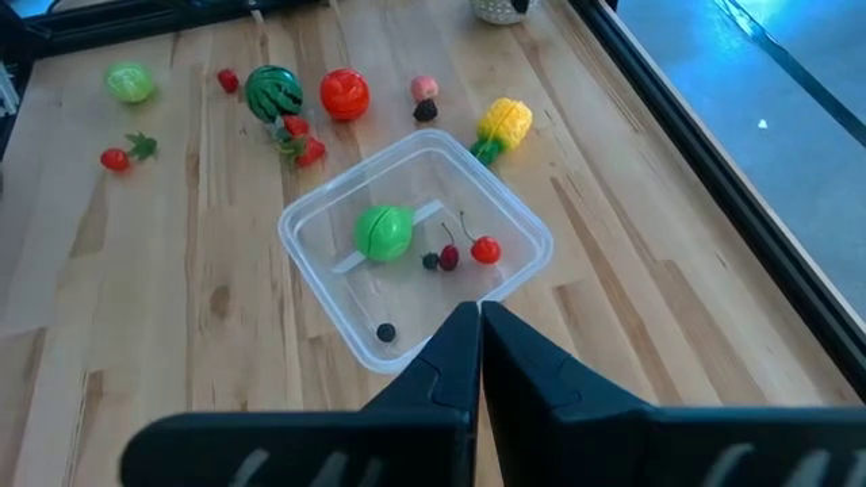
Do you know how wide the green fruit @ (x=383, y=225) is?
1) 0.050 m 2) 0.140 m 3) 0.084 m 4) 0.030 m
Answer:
1)
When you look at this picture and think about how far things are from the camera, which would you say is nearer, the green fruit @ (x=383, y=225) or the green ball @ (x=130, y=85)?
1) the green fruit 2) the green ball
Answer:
1)
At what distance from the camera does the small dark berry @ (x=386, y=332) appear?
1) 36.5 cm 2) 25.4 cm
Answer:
1)
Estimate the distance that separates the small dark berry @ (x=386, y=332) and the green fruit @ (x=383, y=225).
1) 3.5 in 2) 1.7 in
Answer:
1)
